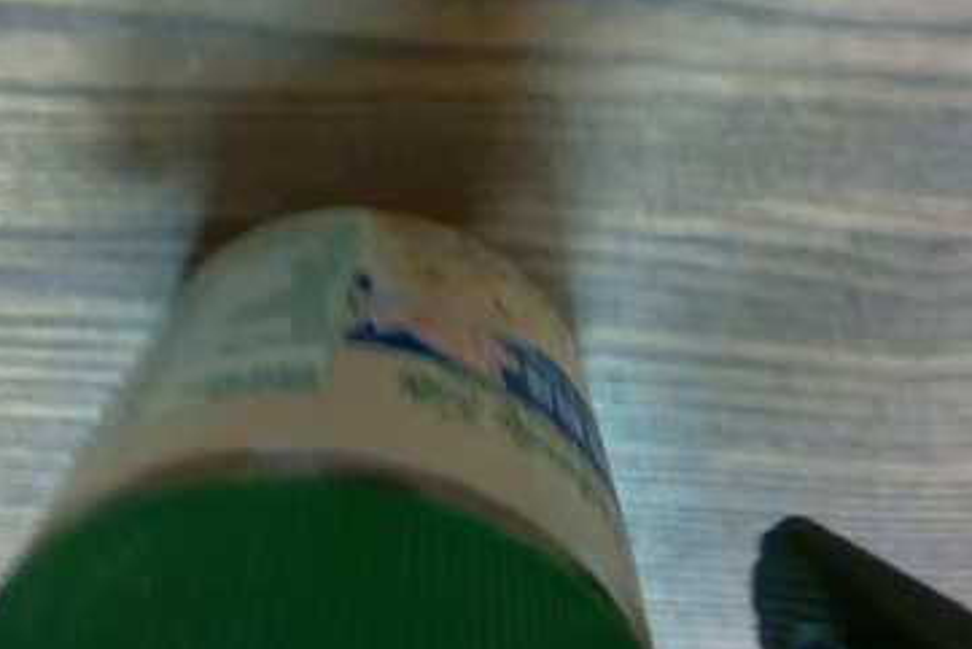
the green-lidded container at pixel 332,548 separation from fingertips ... 3 centimetres
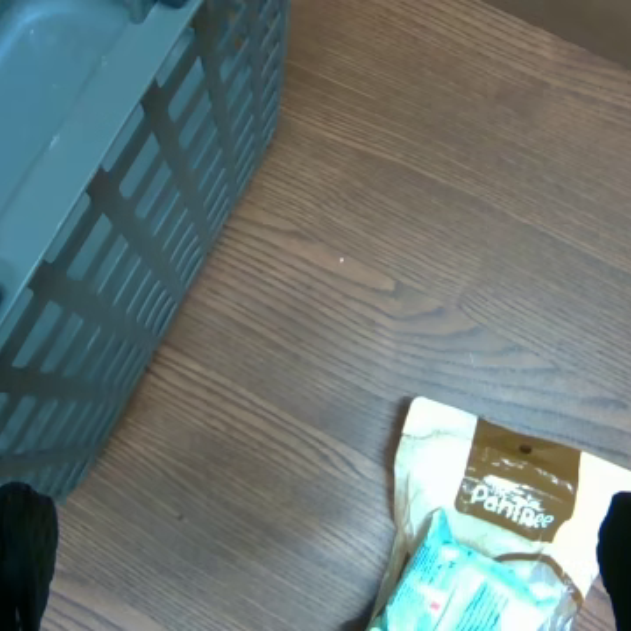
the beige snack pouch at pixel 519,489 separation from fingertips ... 30 centimetres
